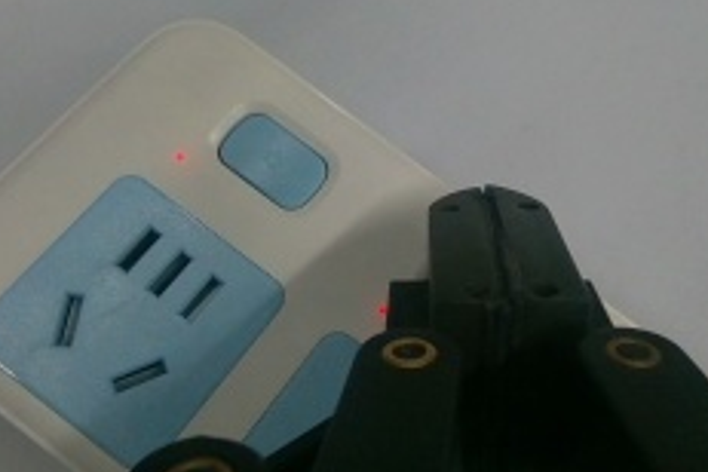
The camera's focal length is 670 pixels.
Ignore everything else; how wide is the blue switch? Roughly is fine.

1 cm

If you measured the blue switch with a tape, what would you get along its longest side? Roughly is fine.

2 cm

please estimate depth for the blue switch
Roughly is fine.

11 cm

